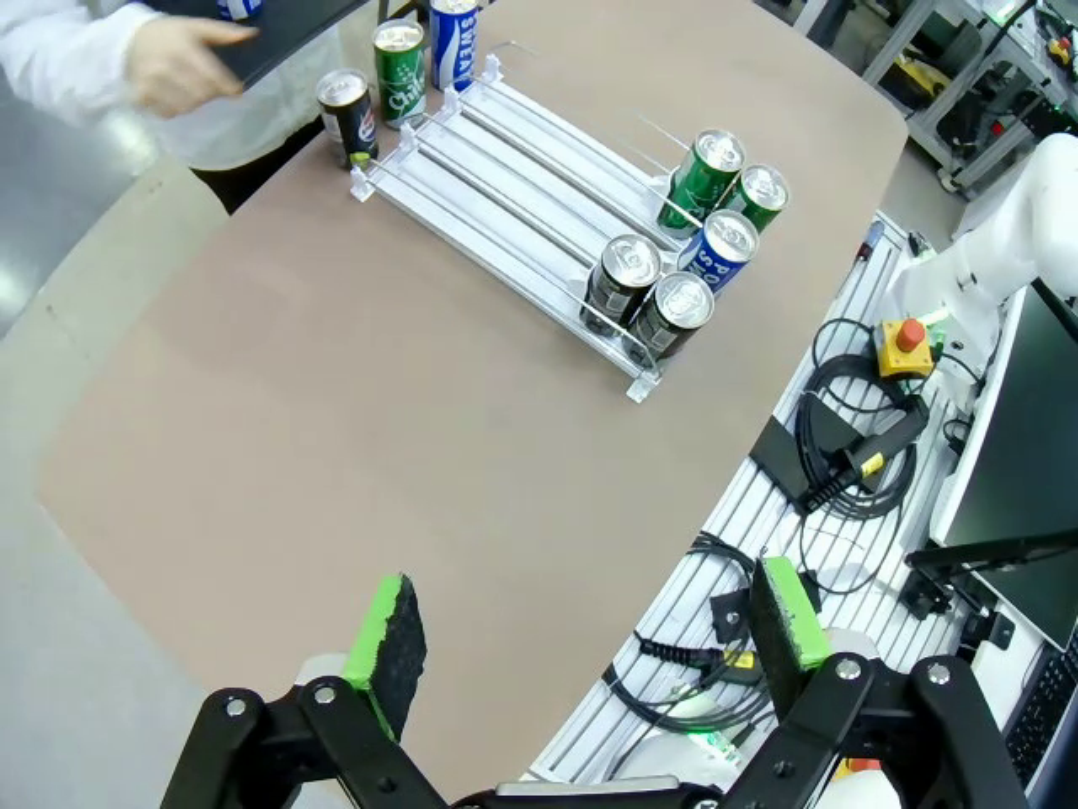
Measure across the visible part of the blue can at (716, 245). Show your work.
True size ≈ 4.7 cm
Endpoints: (698, 232), (743, 265)
Apparent size = √((743 - 698)² + (265 - 232)²) = 56 px
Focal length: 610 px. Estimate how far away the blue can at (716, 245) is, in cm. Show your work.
Distance from the camera = focal length × true size / apparent size = 610 × 4.7 / 56 = 51.2 cm
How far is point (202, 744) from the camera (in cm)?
8.2
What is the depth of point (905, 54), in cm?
183.7
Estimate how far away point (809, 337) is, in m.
0.643
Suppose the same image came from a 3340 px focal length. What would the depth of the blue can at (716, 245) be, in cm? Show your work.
Distance from the camera = focal length × true size / apparent size = 3340 × 4.7 / 56 = 280.3 cm
